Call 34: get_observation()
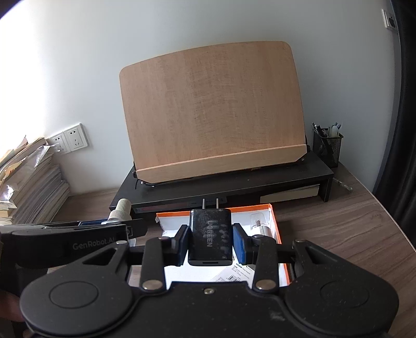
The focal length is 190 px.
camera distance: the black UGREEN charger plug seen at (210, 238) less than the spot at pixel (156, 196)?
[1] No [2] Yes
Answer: 2
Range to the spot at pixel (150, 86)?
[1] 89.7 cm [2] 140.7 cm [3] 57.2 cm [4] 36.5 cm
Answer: 4
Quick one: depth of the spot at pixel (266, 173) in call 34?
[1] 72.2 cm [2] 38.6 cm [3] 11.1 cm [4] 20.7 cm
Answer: 2
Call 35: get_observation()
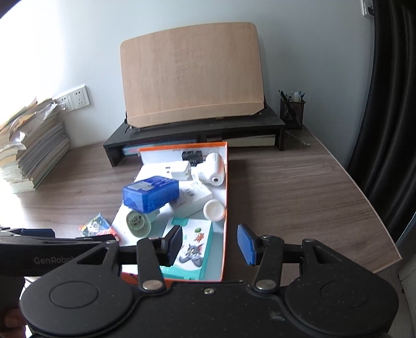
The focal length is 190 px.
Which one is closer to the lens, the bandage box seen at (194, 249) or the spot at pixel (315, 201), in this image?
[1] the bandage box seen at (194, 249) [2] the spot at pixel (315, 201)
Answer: 1
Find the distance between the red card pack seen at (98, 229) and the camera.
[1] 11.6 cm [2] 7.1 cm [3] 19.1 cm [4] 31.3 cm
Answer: 4
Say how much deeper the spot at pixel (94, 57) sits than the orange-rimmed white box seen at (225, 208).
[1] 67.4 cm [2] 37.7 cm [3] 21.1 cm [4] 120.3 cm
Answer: 3
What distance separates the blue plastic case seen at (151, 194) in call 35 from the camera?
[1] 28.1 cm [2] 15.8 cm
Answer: 1
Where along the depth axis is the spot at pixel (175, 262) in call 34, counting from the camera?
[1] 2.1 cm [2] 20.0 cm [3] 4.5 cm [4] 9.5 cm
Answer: 4
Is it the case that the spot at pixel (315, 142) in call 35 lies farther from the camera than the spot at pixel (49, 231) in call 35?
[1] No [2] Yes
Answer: 2
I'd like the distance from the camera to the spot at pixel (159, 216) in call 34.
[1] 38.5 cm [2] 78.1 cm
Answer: 1
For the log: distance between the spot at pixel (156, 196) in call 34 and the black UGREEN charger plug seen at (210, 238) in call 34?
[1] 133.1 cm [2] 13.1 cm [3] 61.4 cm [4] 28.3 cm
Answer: 4
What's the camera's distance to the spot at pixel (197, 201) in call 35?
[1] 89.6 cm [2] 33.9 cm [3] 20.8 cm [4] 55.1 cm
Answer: 2
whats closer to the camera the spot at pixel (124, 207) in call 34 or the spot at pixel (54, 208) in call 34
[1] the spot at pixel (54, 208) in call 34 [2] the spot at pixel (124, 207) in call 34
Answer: 2
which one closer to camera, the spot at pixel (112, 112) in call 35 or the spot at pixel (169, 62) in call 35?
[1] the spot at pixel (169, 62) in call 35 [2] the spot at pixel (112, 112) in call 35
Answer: 1
